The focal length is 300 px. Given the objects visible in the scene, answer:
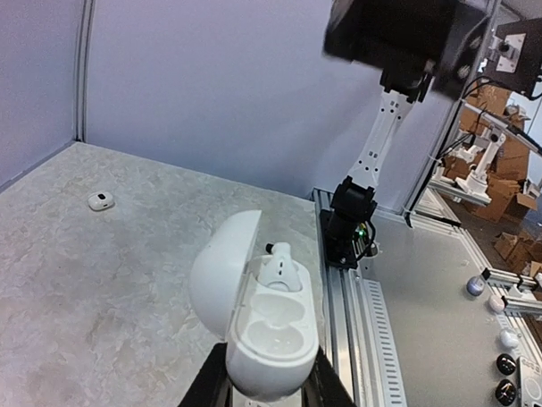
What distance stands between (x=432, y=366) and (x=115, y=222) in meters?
0.630

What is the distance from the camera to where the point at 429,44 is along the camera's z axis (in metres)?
0.162

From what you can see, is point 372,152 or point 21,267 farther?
point 372,152

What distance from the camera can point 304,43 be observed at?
0.655m

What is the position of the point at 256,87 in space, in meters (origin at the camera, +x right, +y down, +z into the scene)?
(-0.035, -0.289, 0.720)

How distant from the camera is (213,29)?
2.138 feet

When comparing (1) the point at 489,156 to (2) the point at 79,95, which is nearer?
(2) the point at 79,95

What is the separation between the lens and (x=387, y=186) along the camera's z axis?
2.723 feet

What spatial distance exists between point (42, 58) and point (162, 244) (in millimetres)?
557

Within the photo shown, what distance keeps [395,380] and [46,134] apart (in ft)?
3.124

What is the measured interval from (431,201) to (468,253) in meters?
0.301

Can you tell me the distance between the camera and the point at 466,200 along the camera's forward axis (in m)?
1.186

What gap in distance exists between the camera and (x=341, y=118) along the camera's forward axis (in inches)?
29.26

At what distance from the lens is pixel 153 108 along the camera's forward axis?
762 mm

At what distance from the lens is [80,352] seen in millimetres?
303

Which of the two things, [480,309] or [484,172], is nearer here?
[480,309]

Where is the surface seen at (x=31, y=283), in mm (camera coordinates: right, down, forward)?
(-364, 123, 354)

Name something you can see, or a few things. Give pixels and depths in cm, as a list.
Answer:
- little closed white case [100, 200]: 53.6 cm
- seated white short-stemmed earbud [277, 263]: 10.1 cm
